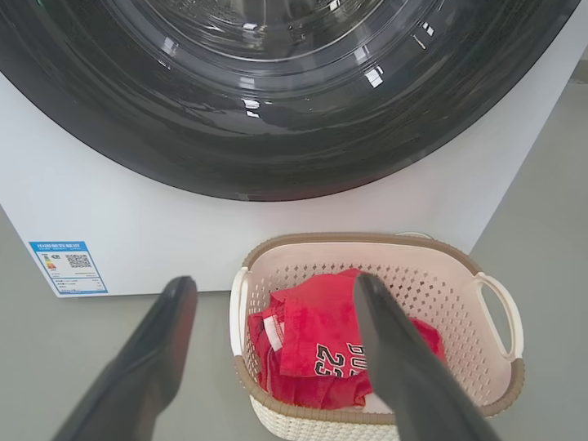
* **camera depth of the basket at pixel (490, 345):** 455 mm.
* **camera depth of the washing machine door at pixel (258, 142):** 398 mm.
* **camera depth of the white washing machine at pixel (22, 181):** 428 mm.
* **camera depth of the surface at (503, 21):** 340 mm.
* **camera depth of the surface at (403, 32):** 391 mm.
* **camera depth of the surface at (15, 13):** 296 mm.
